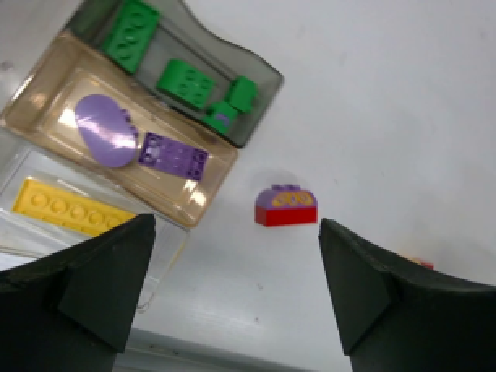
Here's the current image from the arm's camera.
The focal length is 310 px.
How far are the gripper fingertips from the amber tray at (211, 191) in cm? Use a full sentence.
The straight-line distance between the gripper tips and the amber tray at (211, 191) is 12.3 centimetres.

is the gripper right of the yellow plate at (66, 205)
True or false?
True.

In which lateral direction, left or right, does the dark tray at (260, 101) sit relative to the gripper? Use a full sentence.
To center on the dark tray at (260, 101), the arm must translate right.

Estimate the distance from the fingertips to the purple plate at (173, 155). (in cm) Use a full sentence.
Measured at the fingertips, my distance to the purple plate at (173, 155) is 16.2 centimetres.

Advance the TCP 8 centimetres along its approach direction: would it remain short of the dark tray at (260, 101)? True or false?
True.

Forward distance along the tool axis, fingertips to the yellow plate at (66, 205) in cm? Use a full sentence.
Along where the gripper points, the separation between its tips and the yellow plate at (66, 205) is 7.5 centimetres.

